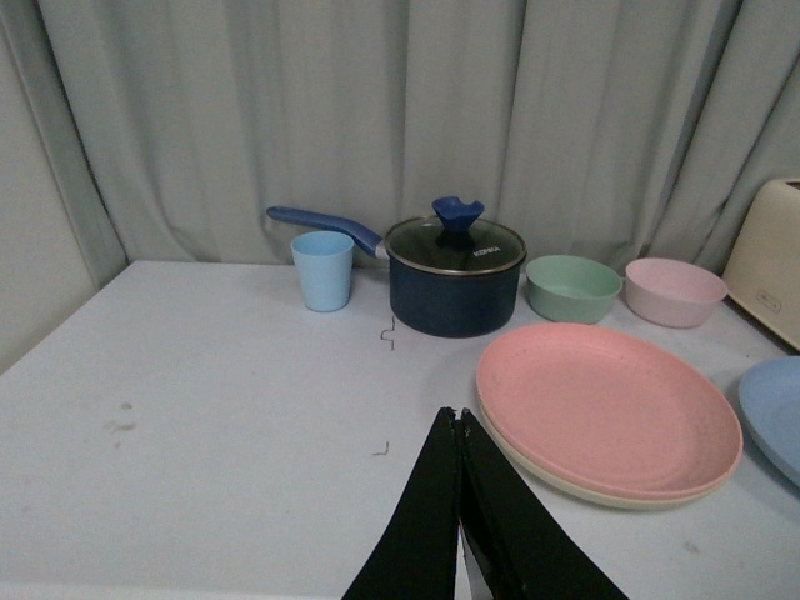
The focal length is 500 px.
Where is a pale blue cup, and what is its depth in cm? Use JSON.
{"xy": [323, 253], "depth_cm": 63.3}
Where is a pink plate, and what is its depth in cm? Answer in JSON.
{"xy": [601, 411], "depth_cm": 46.6}
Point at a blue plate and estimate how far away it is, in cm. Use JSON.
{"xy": [770, 384], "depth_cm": 49.6}
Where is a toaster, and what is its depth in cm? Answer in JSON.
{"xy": [763, 269], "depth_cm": 60.5}
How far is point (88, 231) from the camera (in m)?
0.640
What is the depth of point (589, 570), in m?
0.061
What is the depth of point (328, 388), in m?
0.502
